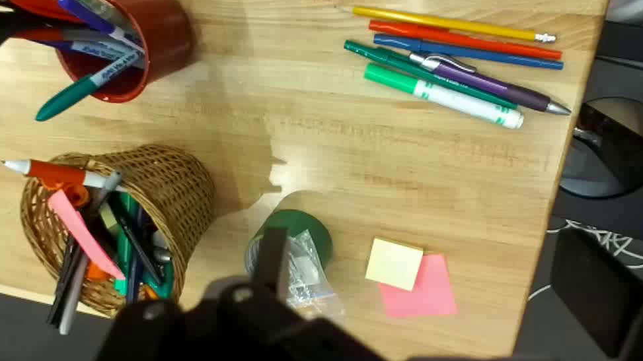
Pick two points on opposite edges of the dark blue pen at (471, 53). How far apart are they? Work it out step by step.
Physical span ≈ 15.1 cm
Endpoints: (374, 38), (562, 68)
Apparent span = √((562 - 374)² + (68 - 38)²) = 190 px
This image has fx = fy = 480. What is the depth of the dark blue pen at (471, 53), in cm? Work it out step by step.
Distance = focal length × physical span / apparent span = 480 × 15.1 / 190 = 38.1 cm
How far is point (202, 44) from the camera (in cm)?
45.2
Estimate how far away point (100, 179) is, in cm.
40.3
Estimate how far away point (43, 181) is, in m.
0.40
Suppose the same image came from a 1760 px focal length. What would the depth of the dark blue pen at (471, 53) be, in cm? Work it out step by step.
Distance = focal length × physical span / apparent span = 1760 × 15.1 / 190 = 139.9 cm
